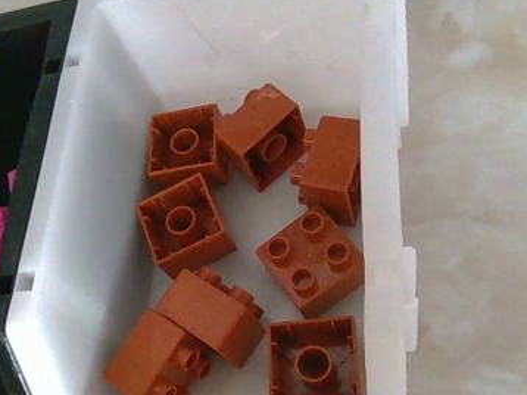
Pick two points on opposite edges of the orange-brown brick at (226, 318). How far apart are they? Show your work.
True size ≈ 4.0 cm
Edge pixels: (174, 282), (258, 341)
Size in pixels = √((258 − 174)² + (341 − 282)²) = 103 px
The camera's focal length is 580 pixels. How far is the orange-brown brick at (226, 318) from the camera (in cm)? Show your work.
Distance = focal length × true size / size in pixels = 580 × 4.0 / 103 = 22.5 cm
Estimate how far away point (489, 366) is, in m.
0.209
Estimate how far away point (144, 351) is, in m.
0.216
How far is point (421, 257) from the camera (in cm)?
23.1
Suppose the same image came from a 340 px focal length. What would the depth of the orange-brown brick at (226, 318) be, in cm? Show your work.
Distance = focal length × true size / size in pixels = 340 × 4.0 / 103 = 13.2 cm
